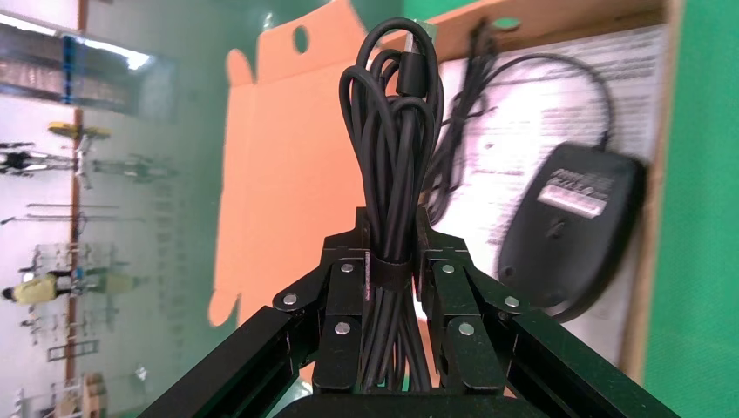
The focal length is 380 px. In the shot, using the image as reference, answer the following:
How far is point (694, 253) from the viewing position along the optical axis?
0.603 feet

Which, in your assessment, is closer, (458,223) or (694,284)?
(694,284)

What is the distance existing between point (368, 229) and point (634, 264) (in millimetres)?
149

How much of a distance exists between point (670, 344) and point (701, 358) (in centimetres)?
1.3

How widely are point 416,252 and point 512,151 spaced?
0.442 ft

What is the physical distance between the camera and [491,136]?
25.0 cm

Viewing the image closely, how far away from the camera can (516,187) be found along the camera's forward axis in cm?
24.2

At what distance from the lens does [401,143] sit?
0.446ft

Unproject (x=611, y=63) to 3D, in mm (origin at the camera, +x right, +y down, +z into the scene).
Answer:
(128, -80, 200)

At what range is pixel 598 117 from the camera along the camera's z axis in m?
0.205

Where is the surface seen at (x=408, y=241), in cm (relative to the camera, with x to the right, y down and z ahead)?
(1.5, 1.1, 14.9)

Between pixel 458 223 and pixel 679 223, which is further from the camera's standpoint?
pixel 458 223

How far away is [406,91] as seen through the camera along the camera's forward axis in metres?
0.139

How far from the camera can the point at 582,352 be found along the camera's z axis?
0.294 ft

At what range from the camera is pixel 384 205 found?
144 millimetres

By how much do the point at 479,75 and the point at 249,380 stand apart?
0.228m

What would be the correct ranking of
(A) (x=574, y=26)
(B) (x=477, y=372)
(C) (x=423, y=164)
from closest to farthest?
(B) (x=477, y=372) → (C) (x=423, y=164) → (A) (x=574, y=26)
